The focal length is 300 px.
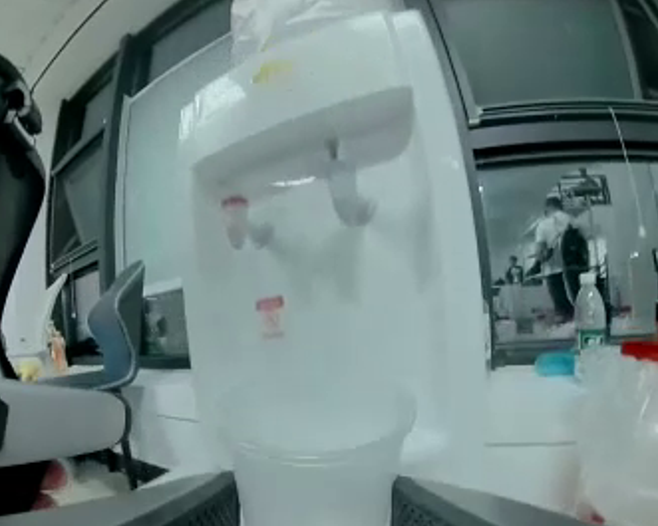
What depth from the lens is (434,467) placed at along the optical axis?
7.62 inches

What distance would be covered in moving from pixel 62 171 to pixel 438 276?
108.46 inches

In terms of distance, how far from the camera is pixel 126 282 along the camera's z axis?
0.844m

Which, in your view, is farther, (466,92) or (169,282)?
(169,282)

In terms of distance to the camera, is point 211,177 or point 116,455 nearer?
point 211,177

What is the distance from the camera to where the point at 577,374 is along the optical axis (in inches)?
20.09

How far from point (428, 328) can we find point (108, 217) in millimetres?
1834

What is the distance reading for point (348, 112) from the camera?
0.882 feet

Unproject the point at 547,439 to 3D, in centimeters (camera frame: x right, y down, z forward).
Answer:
(42.8, 31.4, 43.3)

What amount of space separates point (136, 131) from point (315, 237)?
1.845m

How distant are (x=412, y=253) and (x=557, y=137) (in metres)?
0.858

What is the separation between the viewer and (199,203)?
335mm

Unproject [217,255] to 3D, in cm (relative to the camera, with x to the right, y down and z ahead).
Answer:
(-12.6, -1.2, 33.4)

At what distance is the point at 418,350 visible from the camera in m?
0.241

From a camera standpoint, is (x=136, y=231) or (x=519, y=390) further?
(x=136, y=231)

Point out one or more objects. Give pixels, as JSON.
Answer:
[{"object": "clear cup", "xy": [317, 467]}]

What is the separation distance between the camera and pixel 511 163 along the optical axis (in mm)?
881

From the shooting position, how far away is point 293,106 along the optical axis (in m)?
0.285
